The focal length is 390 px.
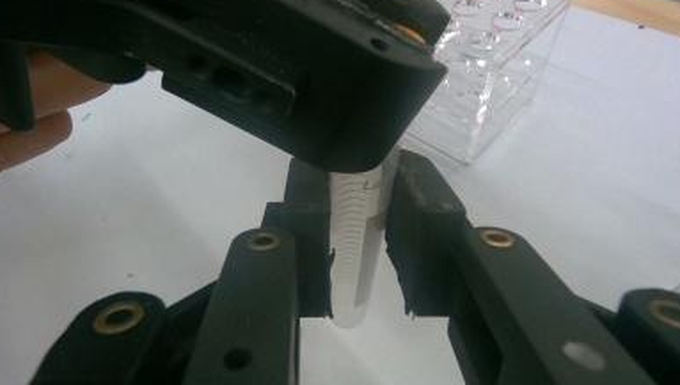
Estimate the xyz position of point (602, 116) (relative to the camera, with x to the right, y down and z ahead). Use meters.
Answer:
(0.173, -0.050, 0.256)

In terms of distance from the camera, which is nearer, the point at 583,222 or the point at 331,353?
the point at 331,353

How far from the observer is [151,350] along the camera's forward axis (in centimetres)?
5.3

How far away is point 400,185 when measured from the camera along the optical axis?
8.5 cm

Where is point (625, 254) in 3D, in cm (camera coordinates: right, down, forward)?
(14.3, 3.1, 19.6)

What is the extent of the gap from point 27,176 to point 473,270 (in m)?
0.297

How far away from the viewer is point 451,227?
7.5 centimetres

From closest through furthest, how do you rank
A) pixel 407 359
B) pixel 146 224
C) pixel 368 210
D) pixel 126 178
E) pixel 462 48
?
pixel 368 210, pixel 407 359, pixel 462 48, pixel 146 224, pixel 126 178

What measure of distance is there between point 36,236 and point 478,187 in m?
0.261

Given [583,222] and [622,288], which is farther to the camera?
[583,222]

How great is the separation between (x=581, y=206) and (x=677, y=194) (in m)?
0.053

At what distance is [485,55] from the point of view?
18.8 centimetres

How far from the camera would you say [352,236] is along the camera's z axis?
91mm

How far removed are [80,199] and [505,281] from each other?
25.8 cm

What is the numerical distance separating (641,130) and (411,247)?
24.8 centimetres

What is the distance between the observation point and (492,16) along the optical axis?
0.207 metres

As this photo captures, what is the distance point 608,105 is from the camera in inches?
10.32

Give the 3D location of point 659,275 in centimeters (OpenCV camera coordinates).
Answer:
(15.3, 4.0, 18.9)

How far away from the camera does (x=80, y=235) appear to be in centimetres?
22.1

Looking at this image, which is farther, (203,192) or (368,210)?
(203,192)

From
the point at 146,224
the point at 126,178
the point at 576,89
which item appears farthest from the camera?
the point at 576,89

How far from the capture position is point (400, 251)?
0.086 m

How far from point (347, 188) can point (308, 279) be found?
0.067ft
